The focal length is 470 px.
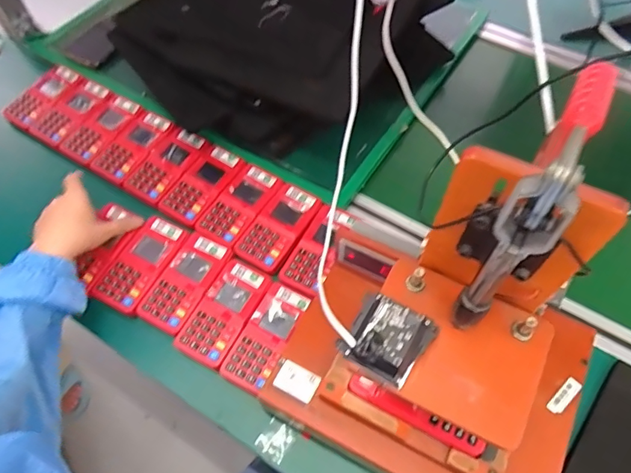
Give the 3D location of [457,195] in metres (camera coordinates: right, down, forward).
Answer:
(0.095, -0.027, 0.314)

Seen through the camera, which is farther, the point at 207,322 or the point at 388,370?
the point at 207,322

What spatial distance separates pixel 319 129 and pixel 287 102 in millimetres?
53

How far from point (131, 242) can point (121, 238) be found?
12 mm

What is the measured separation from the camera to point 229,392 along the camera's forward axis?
493 millimetres

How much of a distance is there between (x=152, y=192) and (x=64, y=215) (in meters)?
0.127

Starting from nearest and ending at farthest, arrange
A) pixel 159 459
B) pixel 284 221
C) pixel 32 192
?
pixel 284 221 < pixel 32 192 < pixel 159 459

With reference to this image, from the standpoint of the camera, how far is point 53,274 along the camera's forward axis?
1.514ft

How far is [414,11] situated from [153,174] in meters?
0.453

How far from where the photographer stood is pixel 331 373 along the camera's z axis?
42.0cm

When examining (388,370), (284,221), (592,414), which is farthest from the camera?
(284,221)

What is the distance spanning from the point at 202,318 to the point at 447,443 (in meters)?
0.287

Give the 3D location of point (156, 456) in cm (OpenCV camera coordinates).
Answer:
(-39.7, 54.6, 113.7)

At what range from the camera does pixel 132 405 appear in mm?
1164

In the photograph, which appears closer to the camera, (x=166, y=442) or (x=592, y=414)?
(x=592, y=414)

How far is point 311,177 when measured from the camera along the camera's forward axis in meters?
0.645

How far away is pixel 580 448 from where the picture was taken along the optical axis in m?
0.465

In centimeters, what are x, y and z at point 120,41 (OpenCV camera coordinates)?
(-29.6, -29.3, 71.3)

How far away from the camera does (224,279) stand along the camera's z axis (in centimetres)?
54.6

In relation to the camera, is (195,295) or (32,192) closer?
(195,295)

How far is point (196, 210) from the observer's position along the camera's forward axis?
600 millimetres

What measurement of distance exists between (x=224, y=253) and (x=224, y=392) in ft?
0.542

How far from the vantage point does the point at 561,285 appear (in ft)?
1.120
